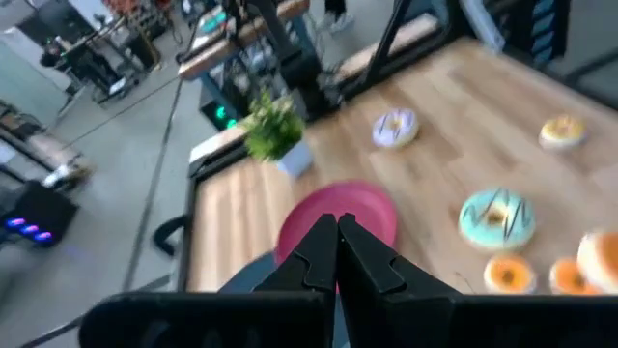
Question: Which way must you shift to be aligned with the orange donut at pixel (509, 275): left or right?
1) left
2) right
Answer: 2

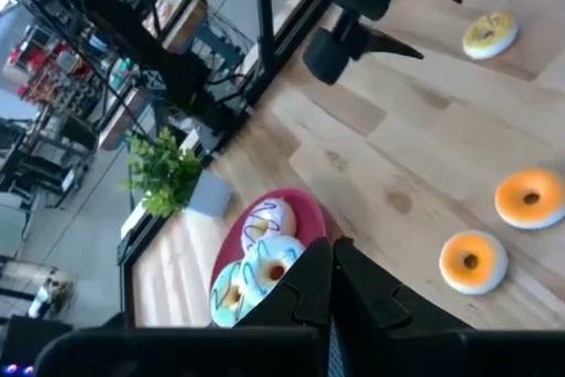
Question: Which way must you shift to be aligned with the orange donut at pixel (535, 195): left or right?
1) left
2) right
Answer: 2

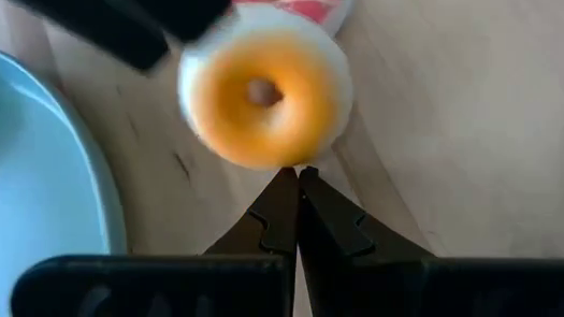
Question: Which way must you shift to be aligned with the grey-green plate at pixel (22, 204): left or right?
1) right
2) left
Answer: 2

